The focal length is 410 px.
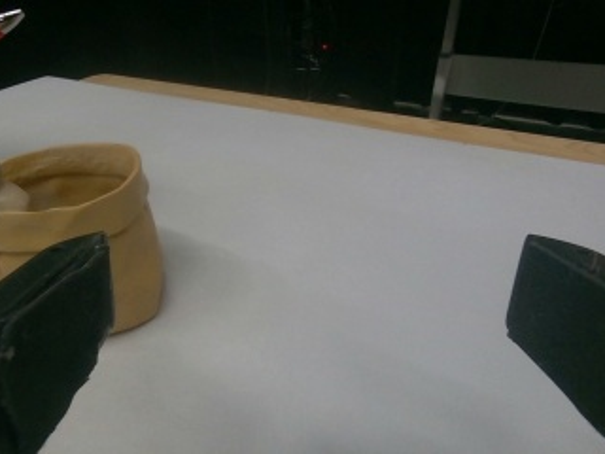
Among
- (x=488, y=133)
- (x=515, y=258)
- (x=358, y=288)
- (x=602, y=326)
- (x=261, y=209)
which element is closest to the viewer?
(x=602, y=326)

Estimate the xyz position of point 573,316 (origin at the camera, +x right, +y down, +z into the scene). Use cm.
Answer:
(4.6, 1.5, 7.4)

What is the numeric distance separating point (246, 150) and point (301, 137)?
0.189 ft

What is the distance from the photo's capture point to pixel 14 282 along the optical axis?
0.201ft

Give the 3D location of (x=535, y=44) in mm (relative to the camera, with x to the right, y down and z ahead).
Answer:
(840, -661, 1553)

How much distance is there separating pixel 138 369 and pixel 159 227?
0.114 metres

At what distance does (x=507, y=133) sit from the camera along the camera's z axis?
44.6 cm

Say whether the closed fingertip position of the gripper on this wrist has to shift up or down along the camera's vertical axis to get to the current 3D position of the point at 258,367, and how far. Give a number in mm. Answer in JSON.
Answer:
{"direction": "down", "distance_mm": 57}

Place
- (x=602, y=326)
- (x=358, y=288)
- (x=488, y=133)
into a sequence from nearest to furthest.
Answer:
(x=602, y=326)
(x=358, y=288)
(x=488, y=133)

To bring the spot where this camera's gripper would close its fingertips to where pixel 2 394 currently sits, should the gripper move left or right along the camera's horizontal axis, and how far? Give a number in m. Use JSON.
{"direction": "left", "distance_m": 0.039}

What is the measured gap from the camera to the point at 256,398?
173 millimetres

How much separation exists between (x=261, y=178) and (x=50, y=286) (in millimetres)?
271

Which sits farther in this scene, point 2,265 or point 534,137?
point 534,137

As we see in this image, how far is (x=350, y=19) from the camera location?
69.87 inches

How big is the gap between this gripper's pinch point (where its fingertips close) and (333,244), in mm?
147

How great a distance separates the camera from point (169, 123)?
0.427 m

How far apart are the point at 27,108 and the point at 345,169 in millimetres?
410

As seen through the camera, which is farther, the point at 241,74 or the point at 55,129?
the point at 241,74

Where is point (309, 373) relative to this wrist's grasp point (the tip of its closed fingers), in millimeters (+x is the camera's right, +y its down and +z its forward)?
(3, 59, 71)

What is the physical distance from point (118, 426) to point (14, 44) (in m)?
0.788

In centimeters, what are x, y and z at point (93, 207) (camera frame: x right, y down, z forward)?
(-8.4, -0.8, 15.8)

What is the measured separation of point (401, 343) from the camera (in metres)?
0.198

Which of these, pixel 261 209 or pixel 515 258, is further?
pixel 261 209

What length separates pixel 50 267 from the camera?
6.6 centimetres

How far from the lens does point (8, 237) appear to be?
5.97 inches

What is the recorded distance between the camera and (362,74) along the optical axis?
1.864 meters

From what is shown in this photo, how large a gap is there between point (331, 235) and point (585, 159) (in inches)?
10.84
